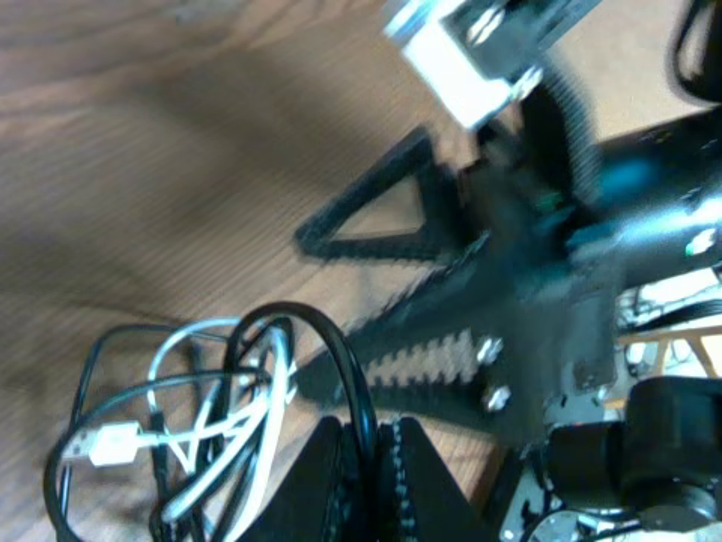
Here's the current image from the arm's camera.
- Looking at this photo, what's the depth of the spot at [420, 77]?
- 53.1 cm
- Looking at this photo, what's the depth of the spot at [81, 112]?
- 29.9 cm
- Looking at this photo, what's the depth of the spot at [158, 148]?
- 32.0 cm
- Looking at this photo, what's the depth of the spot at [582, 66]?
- 73.3 cm
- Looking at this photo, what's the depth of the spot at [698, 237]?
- 15.9 cm
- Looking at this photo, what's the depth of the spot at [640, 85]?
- 73.1 cm
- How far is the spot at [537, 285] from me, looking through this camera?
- 12.9 cm
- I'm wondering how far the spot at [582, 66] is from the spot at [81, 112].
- 70.2 cm
